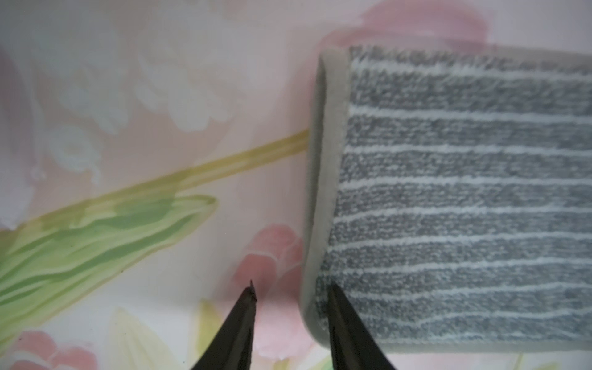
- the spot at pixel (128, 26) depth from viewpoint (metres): 0.07
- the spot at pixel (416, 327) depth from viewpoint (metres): 0.10
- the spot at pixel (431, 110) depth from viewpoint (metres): 0.08
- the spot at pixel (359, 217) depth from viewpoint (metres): 0.09
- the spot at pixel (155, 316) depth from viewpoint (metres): 0.10
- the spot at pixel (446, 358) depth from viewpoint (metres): 0.12
